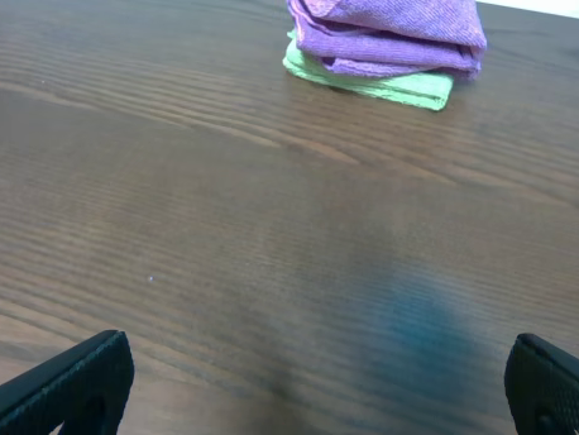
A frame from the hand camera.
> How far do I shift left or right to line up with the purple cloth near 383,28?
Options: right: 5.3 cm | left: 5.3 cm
right: 5.3 cm
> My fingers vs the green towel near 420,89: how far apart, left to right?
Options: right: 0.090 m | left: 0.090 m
right: 0.090 m
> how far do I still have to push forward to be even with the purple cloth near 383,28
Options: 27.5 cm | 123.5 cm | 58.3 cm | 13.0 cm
27.5 cm
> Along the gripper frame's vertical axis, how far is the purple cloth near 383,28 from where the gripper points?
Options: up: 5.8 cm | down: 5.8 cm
up: 5.8 cm
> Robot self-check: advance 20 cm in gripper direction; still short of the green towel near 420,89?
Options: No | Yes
Yes
